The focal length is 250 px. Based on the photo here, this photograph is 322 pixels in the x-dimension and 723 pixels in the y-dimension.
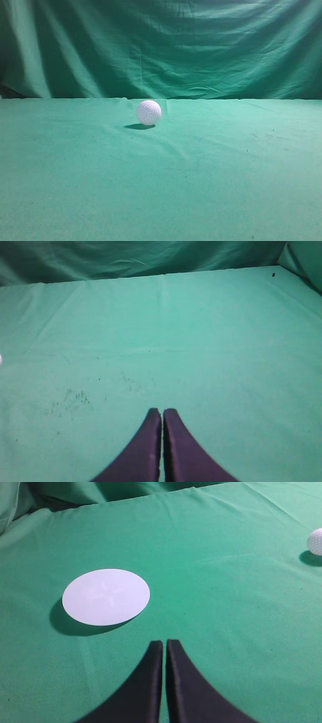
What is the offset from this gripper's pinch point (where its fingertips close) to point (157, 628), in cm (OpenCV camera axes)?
(-0.6, 1.0, 17.5)

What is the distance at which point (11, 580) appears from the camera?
405mm

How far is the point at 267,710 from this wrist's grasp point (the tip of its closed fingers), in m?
0.14

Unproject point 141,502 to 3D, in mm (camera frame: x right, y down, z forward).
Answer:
(-49, -229, 622)

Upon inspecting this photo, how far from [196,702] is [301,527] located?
1.543ft

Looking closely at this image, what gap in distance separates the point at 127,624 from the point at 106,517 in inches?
14.02

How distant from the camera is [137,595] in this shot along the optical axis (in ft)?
1.12

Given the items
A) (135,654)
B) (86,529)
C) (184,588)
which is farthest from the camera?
(86,529)

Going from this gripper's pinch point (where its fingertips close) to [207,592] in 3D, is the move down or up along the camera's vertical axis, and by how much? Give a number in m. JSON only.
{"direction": "up", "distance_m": 0.034}

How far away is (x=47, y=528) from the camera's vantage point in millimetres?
556

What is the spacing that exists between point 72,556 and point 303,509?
18.12 inches

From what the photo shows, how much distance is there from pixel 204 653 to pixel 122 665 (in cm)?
8.7

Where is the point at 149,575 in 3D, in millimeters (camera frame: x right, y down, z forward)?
(-18, -29, 381)

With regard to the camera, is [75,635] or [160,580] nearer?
[75,635]

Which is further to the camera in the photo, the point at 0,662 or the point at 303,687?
the point at 0,662

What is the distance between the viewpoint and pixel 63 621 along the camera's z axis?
1.054 feet

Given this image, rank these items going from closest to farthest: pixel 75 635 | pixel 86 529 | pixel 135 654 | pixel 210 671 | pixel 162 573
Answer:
pixel 210 671 < pixel 135 654 < pixel 75 635 < pixel 162 573 < pixel 86 529

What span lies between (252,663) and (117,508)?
1.630 feet

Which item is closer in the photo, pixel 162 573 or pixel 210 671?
pixel 210 671

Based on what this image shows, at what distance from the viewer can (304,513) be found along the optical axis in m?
0.49

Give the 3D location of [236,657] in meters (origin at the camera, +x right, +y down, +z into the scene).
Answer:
(0.077, 0.065, 0.255)

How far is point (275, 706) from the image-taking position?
0.21 m

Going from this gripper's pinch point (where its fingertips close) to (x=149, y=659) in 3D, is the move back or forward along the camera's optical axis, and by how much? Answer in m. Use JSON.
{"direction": "back", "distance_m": 0.025}

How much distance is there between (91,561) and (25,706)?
0.25 meters

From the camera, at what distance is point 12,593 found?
37.7 centimetres

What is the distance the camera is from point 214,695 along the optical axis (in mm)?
75

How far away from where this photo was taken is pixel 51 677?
0.847 ft
